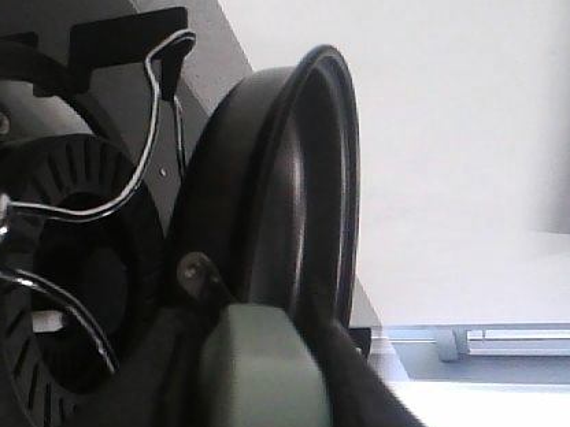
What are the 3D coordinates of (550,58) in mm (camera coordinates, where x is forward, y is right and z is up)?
(507, 194, 114)

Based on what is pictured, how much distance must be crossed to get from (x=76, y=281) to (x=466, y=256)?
723 mm

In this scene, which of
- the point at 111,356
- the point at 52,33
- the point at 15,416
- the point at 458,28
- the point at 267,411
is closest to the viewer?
the point at 267,411

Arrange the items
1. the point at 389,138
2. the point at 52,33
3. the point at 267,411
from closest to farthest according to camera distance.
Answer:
the point at 267,411 < the point at 52,33 < the point at 389,138

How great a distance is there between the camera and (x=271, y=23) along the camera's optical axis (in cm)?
48.5

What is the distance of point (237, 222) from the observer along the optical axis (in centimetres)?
15.3

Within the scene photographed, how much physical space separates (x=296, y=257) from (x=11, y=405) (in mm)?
125

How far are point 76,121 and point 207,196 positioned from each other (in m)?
0.134

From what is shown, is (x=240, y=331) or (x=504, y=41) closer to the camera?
(x=240, y=331)

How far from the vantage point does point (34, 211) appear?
198mm

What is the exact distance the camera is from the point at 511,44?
493mm

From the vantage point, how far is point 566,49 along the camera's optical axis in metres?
0.498

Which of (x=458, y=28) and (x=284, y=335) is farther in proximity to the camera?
(x=458, y=28)

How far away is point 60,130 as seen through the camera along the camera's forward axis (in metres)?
0.258

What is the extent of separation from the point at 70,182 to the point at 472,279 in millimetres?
816

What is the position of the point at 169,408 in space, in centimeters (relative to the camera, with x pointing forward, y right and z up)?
(8.9, -1.5, -2.6)

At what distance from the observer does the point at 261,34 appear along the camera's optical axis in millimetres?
496

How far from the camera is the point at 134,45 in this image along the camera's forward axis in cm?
25.3

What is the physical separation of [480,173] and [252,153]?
0.553 m

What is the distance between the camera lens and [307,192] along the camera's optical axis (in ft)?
0.910

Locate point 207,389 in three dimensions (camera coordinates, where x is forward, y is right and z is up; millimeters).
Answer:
(100, -12, -26)

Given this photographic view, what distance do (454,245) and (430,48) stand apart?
400mm

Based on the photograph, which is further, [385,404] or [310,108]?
[310,108]
